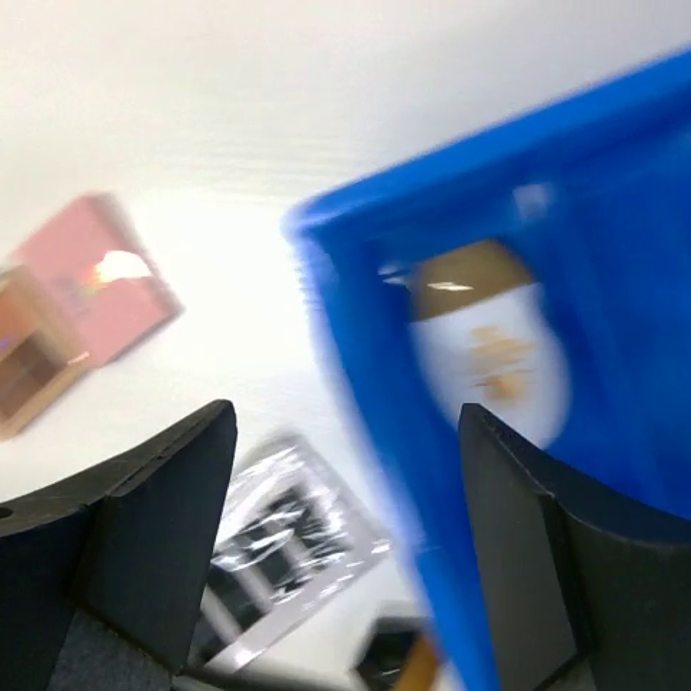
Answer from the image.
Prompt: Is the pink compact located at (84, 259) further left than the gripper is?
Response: Yes

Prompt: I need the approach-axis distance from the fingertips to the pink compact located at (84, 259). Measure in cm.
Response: 13.1 centimetres.

